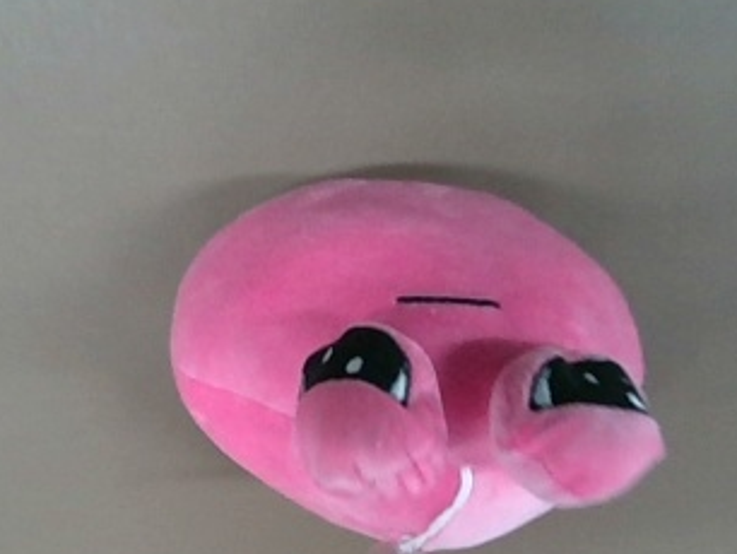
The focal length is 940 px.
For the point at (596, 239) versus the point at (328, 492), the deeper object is the point at (596, 239).
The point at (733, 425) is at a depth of four hundred ninety-six millimetres.
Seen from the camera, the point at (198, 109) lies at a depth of four hundred nineteen millimetres.
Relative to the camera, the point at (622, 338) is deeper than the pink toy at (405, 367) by eighty-three millimetres.
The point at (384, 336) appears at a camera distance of two hundred ninety-three millimetres.
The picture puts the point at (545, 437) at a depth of two hundred seventy-three millimetres.
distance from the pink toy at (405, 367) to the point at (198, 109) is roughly one hundred ninety-one millimetres
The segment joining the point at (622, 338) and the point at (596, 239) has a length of ninety-nine millimetres.
